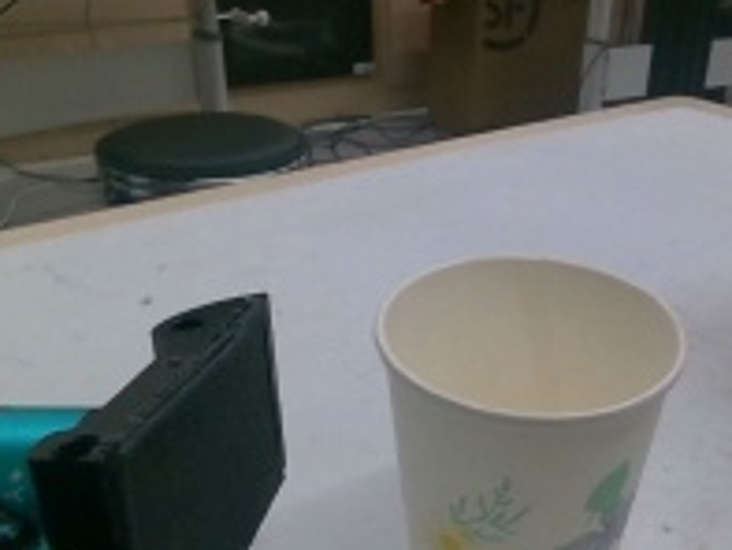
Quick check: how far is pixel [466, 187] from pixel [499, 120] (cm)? 231.6 cm
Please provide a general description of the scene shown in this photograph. A paper cup decorated with a plant motif stands on a pale tabletop, with a black gripper part visible at the lower left. Behind the table are a round, dark-topped stool, a brown cardboard box and some loose cables on the floor.
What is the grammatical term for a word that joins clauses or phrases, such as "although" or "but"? Such a word is called a conjunction.
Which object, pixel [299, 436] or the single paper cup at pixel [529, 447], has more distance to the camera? pixel [299, 436]
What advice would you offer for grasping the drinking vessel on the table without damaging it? It should be gripped gently around its sides, as excessive pressure could crush its thin wall.
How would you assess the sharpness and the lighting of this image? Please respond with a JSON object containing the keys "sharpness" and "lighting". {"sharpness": "soft and somewhat blurry", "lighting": "dim indoor light"}
